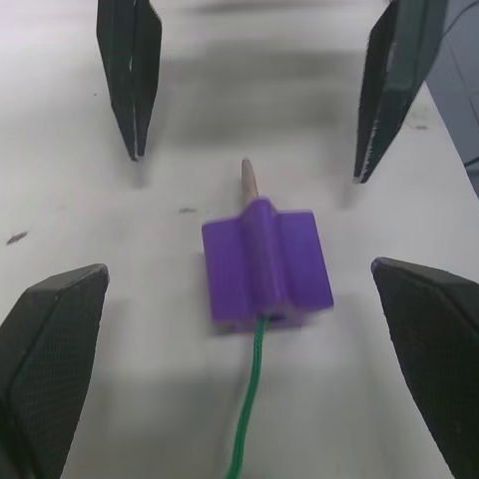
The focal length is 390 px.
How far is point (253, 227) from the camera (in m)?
0.10
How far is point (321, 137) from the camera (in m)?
0.15
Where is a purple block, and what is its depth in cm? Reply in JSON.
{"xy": [263, 254], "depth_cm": 9.9}
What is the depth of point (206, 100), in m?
0.16
